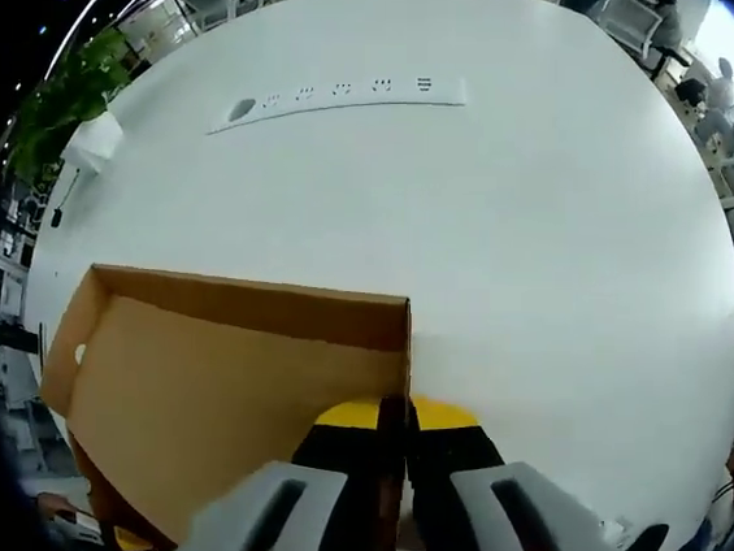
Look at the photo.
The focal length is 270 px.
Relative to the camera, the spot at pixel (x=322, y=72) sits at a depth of 27.8 centimetres.
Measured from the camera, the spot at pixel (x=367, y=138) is 23.1 centimetres away.
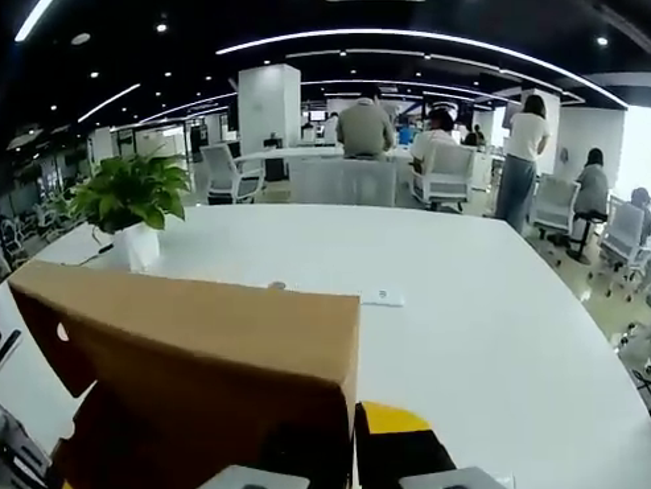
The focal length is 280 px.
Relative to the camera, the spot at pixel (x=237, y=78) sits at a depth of 486.5 centimetres.
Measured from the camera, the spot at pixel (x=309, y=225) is 87.9 centimetres away.
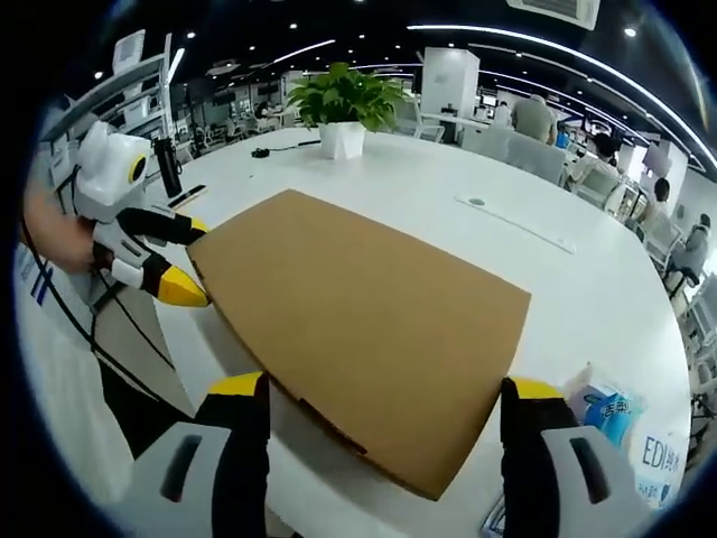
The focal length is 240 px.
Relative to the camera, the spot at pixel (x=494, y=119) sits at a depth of 379.8 centimetres.
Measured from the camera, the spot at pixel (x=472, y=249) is 34.9 centimetres away.
